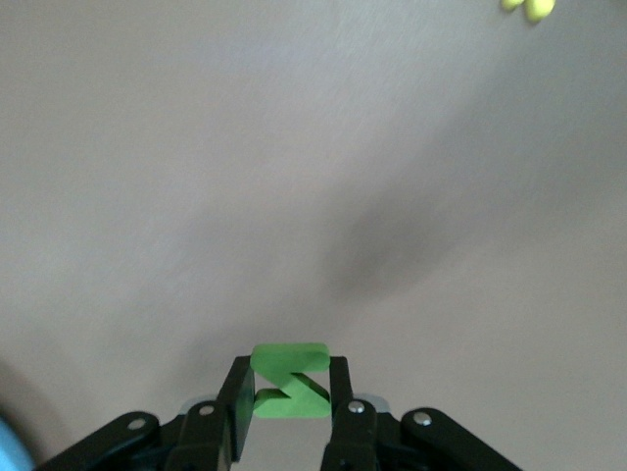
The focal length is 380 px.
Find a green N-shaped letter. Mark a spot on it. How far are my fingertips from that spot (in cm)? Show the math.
Where the fingertips would meet: at (290, 375), depth ≈ 16.4 cm
Green N-shaped letter: at (281, 363), depth ≈ 14.8 cm
Forward = object depth − fingertip depth = 14.8 − 16.4 = -1.6 cm
Right of the fingertips ≈ -0.2 cm
Down from the fingertips ≈ -1.1 cm
Distance = √(forward² + right² + down²) = √((-1.6)² + (-0.2)² + (-1.1)²) = 2.0 cm
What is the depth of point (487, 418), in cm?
23.0
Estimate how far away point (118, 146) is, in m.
0.201
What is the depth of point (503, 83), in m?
0.187
